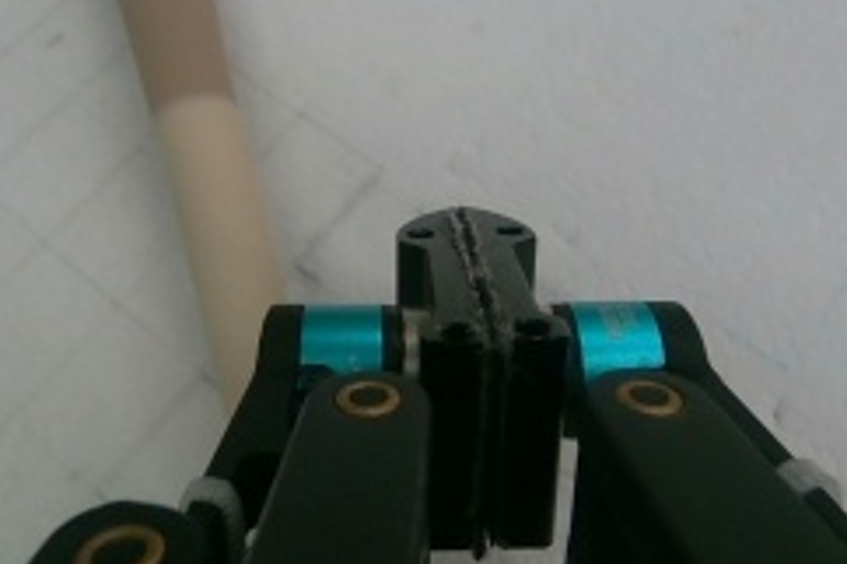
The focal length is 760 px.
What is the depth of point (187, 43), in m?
0.147
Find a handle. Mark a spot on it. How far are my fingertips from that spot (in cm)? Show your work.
Where the fingertips would meet: pixel (441, 292), depth ≈ 11.2 cm
Handle: pixel (183, 75), depth ≈ 14.4 cm
Forward = object depth − fingertip depth = 14.4 − 11.2 = 3.2 cm
Right of the fingertips ≈ -4.6 cm
Down from the fingertips ≈ -3.9 cm
Straight-line distance = √(forward² + right² + down²) = √(3.2² + (-4.6)² + (-3.9)²) = 6.8 cm
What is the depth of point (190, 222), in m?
0.130
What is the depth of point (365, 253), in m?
0.129
